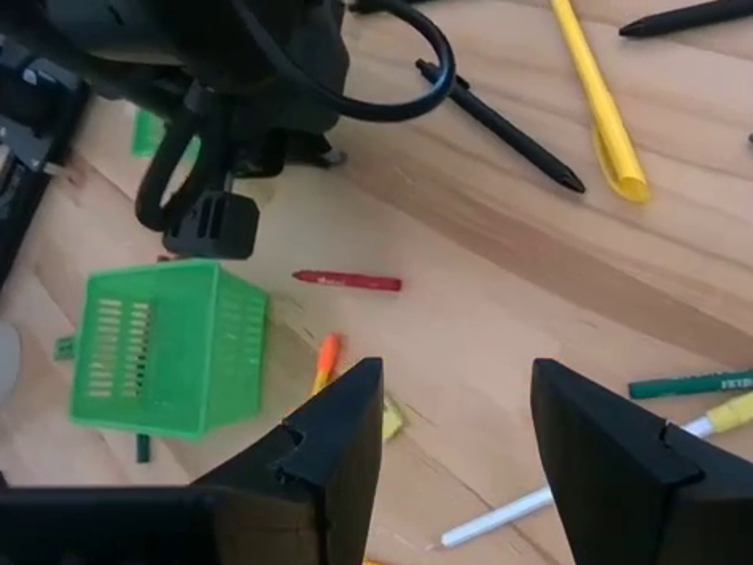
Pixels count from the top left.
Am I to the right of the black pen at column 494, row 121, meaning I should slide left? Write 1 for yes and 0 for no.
0
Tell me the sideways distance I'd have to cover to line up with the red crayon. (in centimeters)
5.9 centimeters to the left
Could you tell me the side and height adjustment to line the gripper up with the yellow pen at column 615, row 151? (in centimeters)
9.1 centimeters to the right and 3.0 centimeters up
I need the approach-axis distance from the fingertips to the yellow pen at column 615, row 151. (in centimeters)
17.2 centimeters
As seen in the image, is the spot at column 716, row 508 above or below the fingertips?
below
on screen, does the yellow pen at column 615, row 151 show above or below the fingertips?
above
